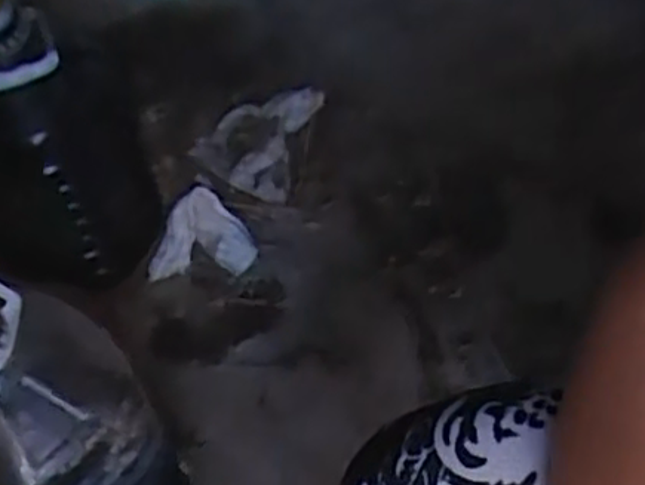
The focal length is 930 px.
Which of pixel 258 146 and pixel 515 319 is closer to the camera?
pixel 515 319

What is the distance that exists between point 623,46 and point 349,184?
362mm

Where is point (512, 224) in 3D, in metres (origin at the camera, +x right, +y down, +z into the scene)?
(0.185, -0.017, 0.901)

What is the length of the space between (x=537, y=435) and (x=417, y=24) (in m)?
0.872

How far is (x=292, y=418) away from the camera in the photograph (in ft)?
2.744

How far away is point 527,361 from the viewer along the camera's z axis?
835mm

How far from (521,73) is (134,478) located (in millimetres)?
656

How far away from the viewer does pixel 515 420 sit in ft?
0.989

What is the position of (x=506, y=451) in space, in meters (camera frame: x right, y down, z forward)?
(0.058, 0.065, 0.294)

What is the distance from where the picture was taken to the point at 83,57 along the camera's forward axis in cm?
84.8

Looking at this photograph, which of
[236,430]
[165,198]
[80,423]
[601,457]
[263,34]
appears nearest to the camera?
[601,457]

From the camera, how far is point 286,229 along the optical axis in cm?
95.8

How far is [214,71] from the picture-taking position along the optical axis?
114.2cm

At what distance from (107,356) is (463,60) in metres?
0.623

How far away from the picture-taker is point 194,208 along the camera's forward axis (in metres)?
0.927

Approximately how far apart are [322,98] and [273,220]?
5.80 inches

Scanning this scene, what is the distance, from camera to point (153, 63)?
1.144 meters

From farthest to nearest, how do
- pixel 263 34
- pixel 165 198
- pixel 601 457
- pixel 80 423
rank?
1. pixel 263 34
2. pixel 165 198
3. pixel 80 423
4. pixel 601 457

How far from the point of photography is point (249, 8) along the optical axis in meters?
1.179

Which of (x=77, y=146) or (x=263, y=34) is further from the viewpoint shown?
(x=263, y=34)

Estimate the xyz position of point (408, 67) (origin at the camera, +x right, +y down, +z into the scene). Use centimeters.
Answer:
(9.7, -19.8, 104.3)

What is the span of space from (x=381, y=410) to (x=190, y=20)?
22.64 inches

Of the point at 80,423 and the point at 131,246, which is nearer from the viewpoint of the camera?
the point at 80,423
